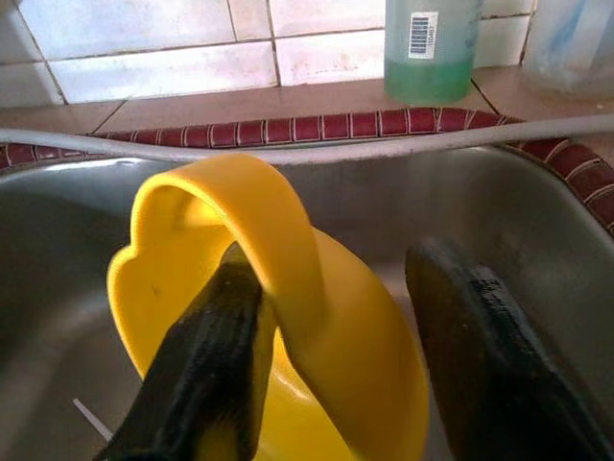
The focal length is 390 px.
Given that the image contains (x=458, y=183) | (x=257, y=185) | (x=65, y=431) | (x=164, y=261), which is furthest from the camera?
(x=65, y=431)

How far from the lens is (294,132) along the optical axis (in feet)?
0.846

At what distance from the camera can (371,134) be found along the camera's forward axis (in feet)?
0.827

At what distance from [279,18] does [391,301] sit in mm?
257

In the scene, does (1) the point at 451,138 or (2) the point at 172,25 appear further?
(2) the point at 172,25

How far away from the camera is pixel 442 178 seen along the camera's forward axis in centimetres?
24.3

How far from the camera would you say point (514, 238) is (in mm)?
233

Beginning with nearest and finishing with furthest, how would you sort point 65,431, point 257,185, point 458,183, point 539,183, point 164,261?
point 257,185
point 164,261
point 539,183
point 458,183
point 65,431

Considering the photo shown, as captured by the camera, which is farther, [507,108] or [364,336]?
[507,108]

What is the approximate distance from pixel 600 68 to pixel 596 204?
10.0cm

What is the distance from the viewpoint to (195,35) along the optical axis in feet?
0.964

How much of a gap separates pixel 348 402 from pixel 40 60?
1.176 feet

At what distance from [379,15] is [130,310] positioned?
0.885ft

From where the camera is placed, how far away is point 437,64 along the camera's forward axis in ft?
0.793

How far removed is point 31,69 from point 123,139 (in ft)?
0.412

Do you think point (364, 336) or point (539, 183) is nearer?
point (364, 336)

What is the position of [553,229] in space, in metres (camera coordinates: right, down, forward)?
(0.137, 0.002, 0.207)

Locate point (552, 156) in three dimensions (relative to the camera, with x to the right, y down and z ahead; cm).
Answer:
(14.2, -3.9, 21.6)

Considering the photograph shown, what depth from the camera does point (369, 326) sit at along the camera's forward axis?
91mm

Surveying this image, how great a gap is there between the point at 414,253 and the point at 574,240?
0.503 feet

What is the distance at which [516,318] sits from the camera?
0.063m

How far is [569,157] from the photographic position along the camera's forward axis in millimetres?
211

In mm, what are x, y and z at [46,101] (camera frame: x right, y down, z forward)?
(-219, -105, 325)
